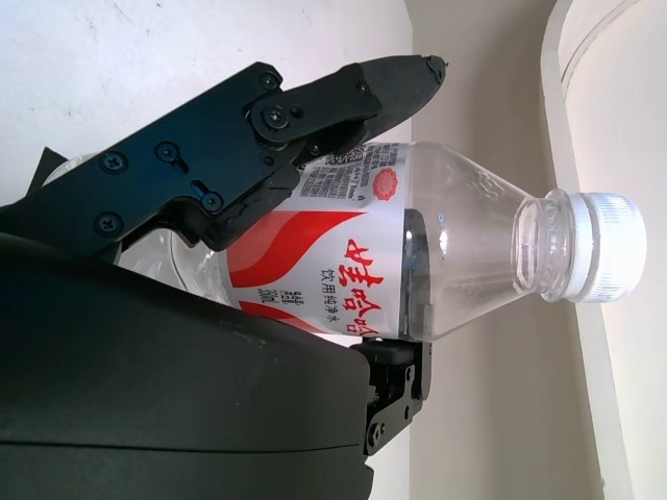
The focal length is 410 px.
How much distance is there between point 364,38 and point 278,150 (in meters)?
0.541

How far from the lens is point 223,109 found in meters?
0.078

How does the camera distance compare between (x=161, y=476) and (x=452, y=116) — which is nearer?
(x=161, y=476)

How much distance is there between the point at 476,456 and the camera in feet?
2.209

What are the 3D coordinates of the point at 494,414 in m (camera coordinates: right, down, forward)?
(0.252, 0.270, 0.673)

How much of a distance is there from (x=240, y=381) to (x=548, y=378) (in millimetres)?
705

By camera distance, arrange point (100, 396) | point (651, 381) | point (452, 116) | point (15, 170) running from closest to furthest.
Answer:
point (100, 396) → point (15, 170) → point (651, 381) → point (452, 116)

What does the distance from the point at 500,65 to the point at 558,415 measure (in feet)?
2.278

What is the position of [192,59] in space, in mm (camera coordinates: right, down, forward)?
(-88, -112, 238)

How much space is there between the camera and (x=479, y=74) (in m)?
0.885

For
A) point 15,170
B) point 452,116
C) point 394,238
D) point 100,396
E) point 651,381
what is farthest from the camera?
point 452,116

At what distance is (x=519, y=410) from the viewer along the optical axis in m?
0.661

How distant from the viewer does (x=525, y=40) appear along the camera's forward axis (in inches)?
33.41

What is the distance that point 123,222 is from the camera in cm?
6.7

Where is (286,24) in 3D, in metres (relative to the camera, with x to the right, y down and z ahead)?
(-0.048, -0.193, 0.347)

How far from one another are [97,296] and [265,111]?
1.83 inches

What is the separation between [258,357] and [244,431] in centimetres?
1.2

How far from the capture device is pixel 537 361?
2.166 ft

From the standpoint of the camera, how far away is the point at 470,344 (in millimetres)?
701

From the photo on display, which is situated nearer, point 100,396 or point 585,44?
point 100,396

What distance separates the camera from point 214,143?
7.6 centimetres

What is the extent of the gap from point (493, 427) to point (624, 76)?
2.326 ft

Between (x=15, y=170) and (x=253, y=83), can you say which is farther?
(x=15, y=170)
